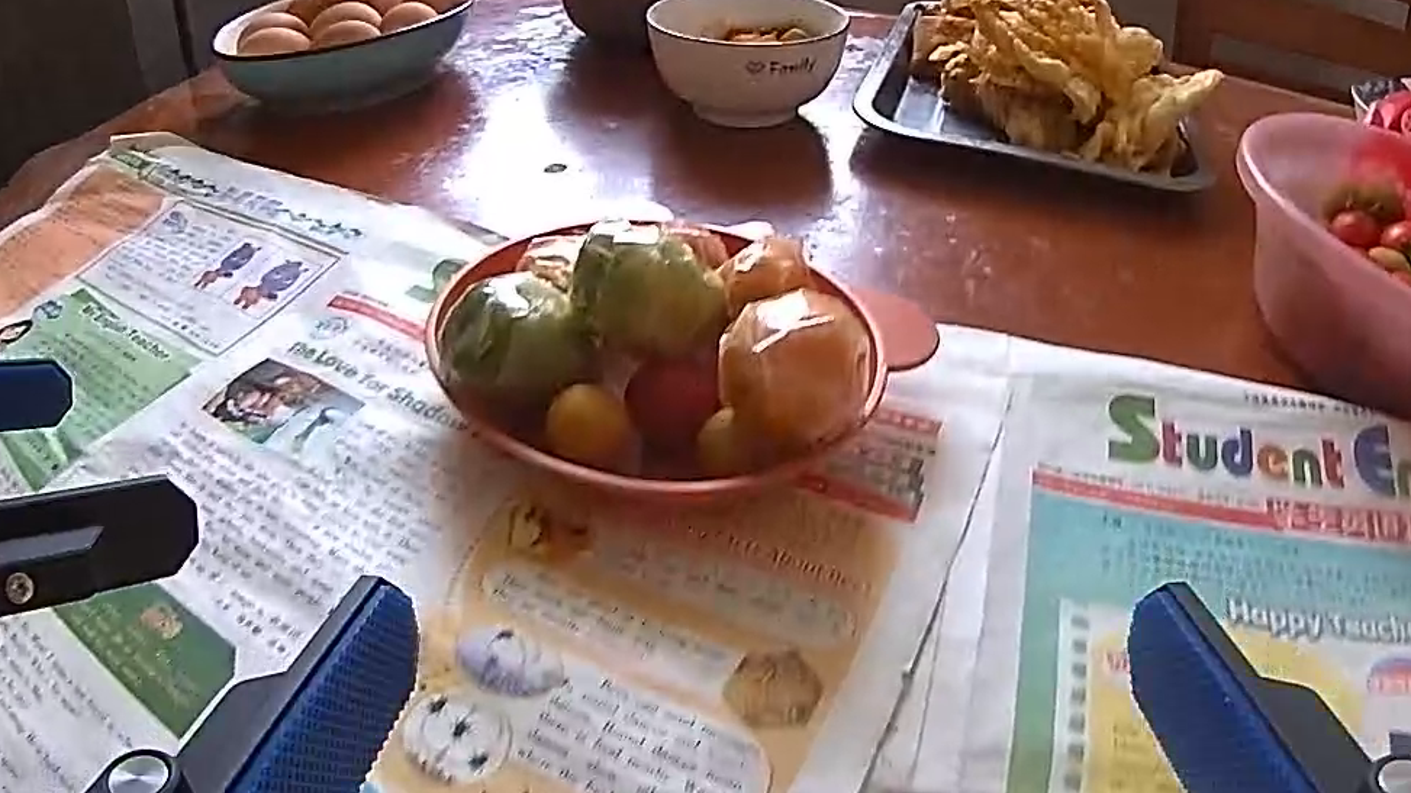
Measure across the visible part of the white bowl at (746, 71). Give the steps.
True size ≈ 10.1 cm
Edge pixels: (654, 58), (841, 58)
Size in the image = 841 - 654 = 187 px
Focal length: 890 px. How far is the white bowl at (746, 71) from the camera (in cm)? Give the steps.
Depth = focal length · true size / size in the image = 890 · 10.1 / 187 = 48.1 cm
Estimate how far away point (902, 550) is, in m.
0.252
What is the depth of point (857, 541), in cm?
25.3
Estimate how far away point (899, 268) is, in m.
0.377
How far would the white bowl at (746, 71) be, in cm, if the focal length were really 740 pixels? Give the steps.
Depth = focal length · true size / size in the image = 740 · 10.1 / 187 = 40.0 cm
